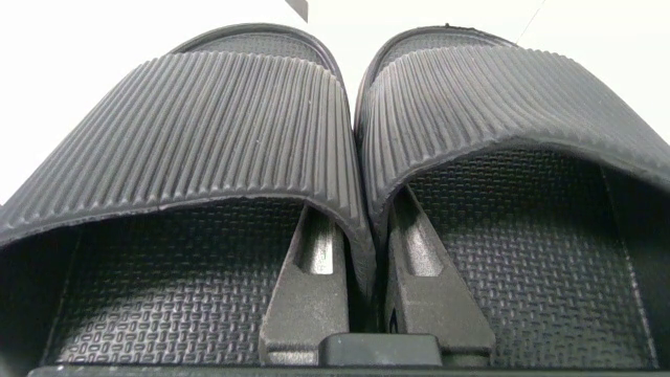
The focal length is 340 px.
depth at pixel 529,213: 11.3 centimetres
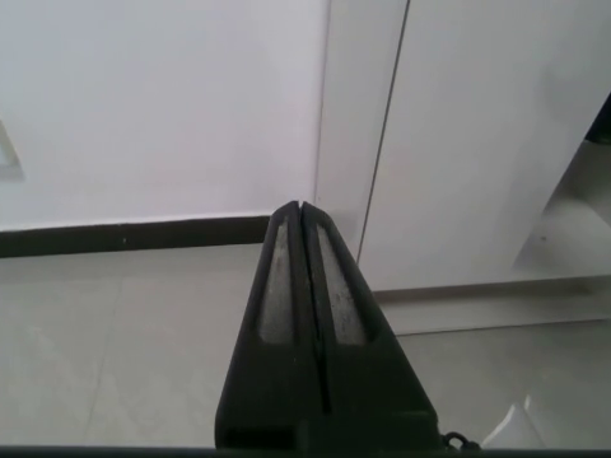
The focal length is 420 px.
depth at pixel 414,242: 48.8 centimetres
